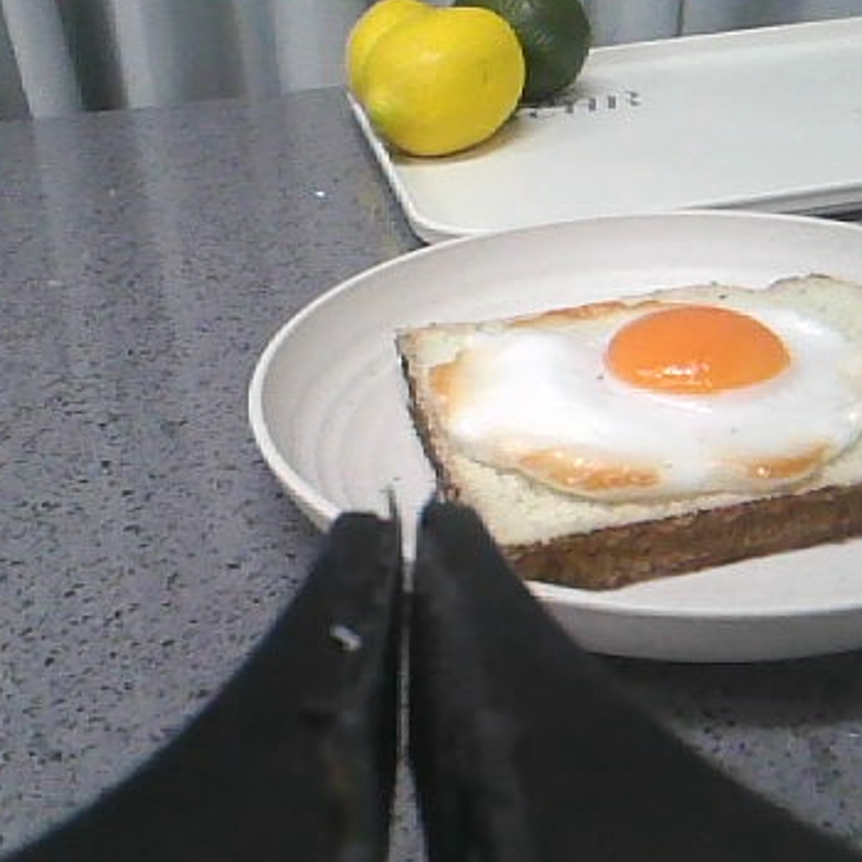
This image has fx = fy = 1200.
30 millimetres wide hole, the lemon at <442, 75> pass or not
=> No.
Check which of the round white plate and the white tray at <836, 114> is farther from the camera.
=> white tray
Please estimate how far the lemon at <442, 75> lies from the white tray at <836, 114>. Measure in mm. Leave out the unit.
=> 187
